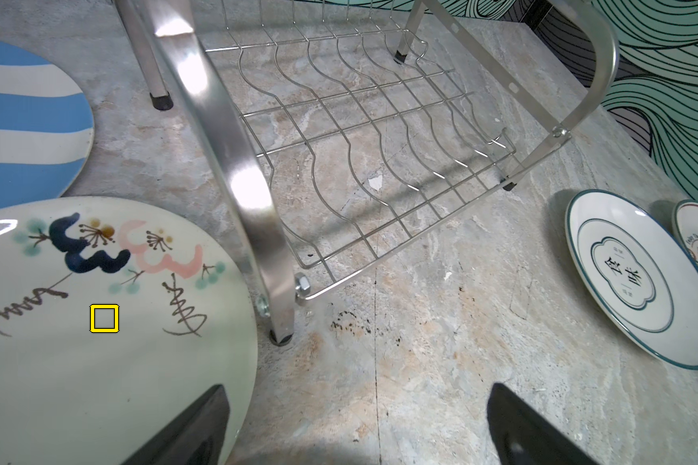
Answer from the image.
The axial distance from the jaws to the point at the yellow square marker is 6.6 centimeters.
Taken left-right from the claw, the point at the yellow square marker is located 15.2 centimeters left.
